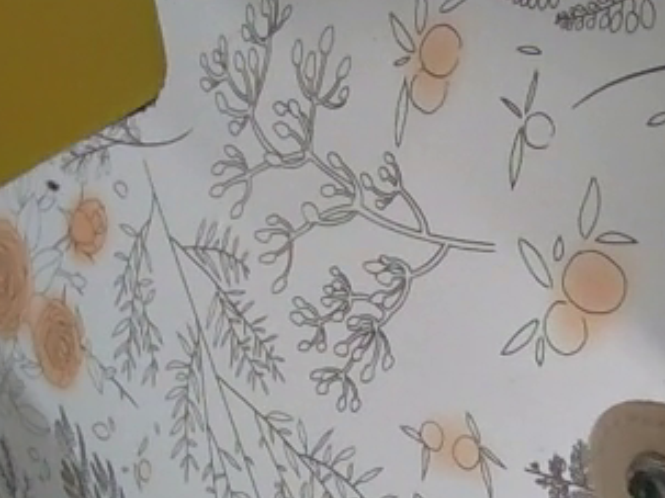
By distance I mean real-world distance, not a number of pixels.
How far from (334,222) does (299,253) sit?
1.3cm

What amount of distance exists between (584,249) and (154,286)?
0.132 meters

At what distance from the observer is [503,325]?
0.161 metres

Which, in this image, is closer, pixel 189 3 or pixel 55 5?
pixel 55 5

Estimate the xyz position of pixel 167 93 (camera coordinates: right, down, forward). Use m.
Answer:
(-0.042, -0.040, 0.241)

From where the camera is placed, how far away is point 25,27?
0.081 metres

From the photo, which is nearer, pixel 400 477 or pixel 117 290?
pixel 400 477

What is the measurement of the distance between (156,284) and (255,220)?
44 millimetres

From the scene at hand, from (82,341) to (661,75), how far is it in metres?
0.192

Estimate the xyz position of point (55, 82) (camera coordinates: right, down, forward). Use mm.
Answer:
(-24, -15, 83)

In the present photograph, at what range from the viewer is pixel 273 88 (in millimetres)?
211

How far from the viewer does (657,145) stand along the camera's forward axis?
14.1 cm

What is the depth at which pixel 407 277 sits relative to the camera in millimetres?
179

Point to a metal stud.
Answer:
(655,488)

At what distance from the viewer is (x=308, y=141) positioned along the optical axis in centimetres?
20.2

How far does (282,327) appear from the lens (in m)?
0.206

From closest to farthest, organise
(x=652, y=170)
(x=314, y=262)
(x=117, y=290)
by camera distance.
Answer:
1. (x=652, y=170)
2. (x=314, y=262)
3. (x=117, y=290)

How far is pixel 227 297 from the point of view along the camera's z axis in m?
0.221
